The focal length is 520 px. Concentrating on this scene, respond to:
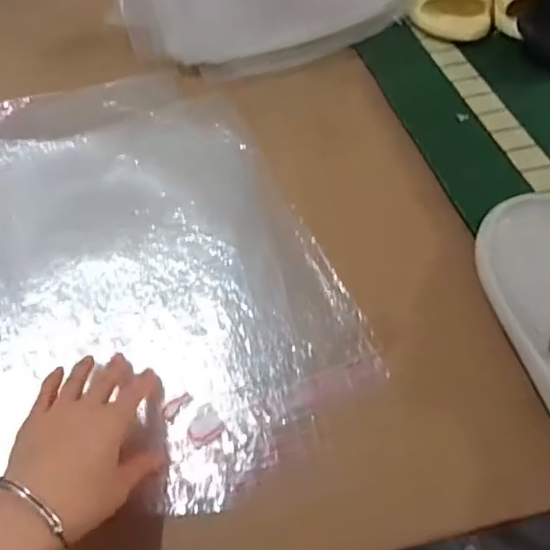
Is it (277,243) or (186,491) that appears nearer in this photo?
(186,491)

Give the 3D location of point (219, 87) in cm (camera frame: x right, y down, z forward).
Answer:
(-7.0, -23.5, 63.4)

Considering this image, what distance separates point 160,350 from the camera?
0.45 metres

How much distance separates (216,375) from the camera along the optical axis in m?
0.44

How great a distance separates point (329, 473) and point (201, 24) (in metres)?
0.59

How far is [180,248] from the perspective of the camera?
50.7 centimetres

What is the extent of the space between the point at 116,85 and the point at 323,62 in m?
0.27

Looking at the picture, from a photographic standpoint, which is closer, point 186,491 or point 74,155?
point 186,491

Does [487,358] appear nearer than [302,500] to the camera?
No

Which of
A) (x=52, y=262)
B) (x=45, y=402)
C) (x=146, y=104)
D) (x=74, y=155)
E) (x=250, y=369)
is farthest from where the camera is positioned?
(x=146, y=104)

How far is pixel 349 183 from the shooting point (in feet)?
1.83

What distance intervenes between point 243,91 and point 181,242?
0.744 ft

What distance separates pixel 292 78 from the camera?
2.027 feet

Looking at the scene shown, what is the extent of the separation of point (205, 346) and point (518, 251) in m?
0.28

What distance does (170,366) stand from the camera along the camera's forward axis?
0.45m

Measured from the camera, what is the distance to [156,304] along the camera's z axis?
0.48 m

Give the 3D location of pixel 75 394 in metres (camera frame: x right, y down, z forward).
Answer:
(-0.147, 0.087, 0.381)

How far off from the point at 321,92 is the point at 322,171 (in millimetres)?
109

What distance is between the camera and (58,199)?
20.89 inches

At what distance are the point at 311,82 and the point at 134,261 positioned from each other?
30.2cm

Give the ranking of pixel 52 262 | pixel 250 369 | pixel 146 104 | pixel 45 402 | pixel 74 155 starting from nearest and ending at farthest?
1. pixel 45 402
2. pixel 250 369
3. pixel 52 262
4. pixel 74 155
5. pixel 146 104

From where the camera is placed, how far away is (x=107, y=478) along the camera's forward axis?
13.46 inches

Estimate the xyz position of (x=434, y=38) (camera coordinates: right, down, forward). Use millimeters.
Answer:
(210, -313, 690)
